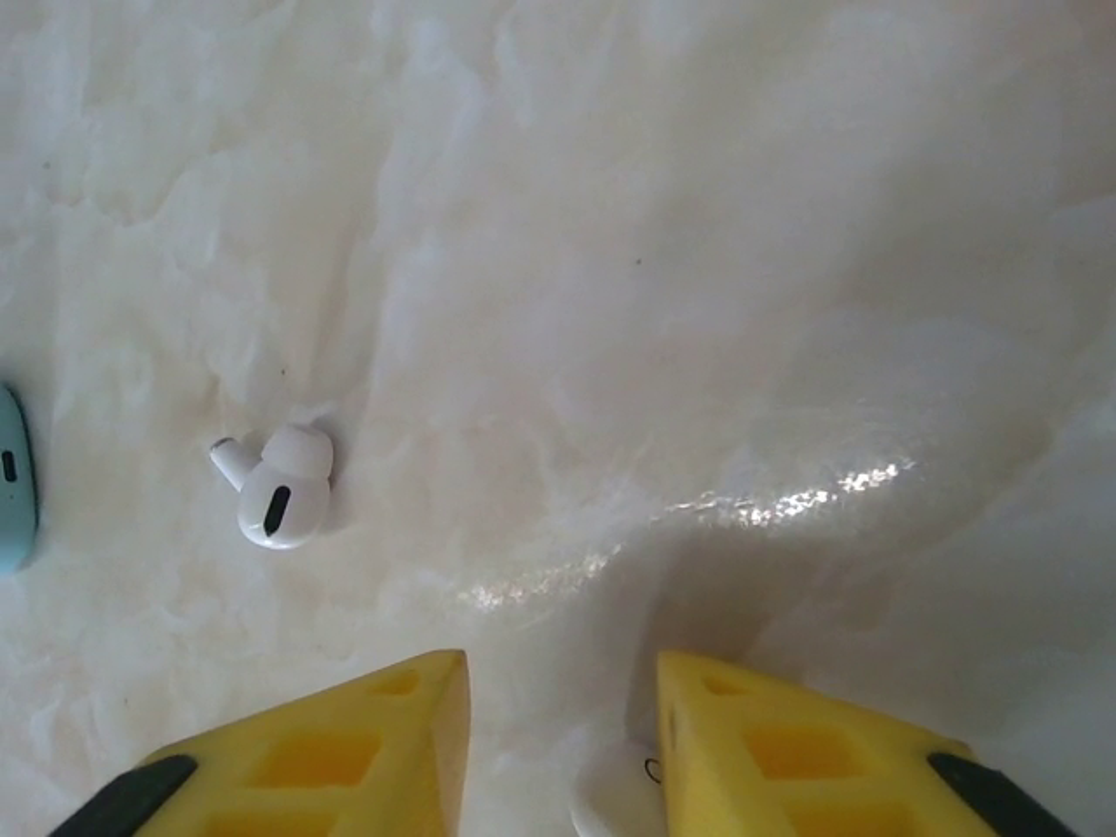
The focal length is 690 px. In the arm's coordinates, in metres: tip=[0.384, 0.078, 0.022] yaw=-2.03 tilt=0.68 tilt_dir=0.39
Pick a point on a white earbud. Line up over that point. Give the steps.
White earbud: at (614, 804)
Where the gripper would land: (603, 657)
Error right in the image ≈ 0.002 m
Error up in the image ≈ -0.022 m
Image right, in the arm's axes = (cos(yaw), sin(yaw)) = (cos(-2.03), sin(-2.03)) = (-0.443, -0.896)
Image up, in the arm's axes = (-sin(yaw), cos(yaw)) = (0.896, -0.443)
Move = error right × image right + error up × image up = 0.002 × (-0.443, -0.896) + (-0.022) × (0.896, -0.443) = (-0.021, 0.008) m
Goal = tip + move = (0.384, 0.078) + (-0.021, 0.008) = (0.363, 0.086) m
Distance to move = √((-0.021)² + 0.008²) = 0.022 m
Lined up before the move (within 0.02 m)? 0.022 ≥ 0.02, so no
